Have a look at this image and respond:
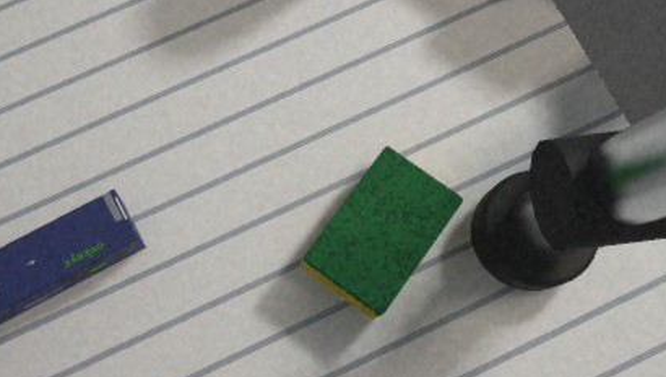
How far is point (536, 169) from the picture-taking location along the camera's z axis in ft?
1.706

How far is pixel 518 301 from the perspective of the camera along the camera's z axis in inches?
25.45

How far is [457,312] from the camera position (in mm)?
640

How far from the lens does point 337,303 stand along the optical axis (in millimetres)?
632

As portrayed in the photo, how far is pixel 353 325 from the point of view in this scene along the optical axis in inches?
24.78

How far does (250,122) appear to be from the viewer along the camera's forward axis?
0.660 m

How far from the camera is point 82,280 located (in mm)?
612

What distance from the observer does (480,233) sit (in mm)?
626

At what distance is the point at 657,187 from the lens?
1.359ft
